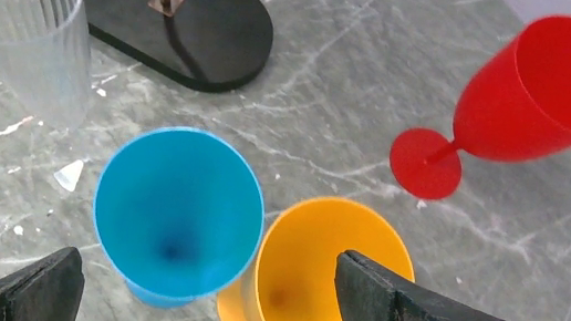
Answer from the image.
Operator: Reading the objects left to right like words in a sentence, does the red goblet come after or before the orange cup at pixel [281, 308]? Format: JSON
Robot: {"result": "after"}
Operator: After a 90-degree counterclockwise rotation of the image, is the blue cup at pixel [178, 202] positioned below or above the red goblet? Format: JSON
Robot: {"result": "below"}
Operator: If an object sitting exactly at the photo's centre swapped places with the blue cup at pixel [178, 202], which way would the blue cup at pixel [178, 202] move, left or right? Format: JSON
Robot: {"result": "right"}
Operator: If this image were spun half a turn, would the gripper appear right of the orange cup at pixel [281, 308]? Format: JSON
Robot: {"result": "yes"}
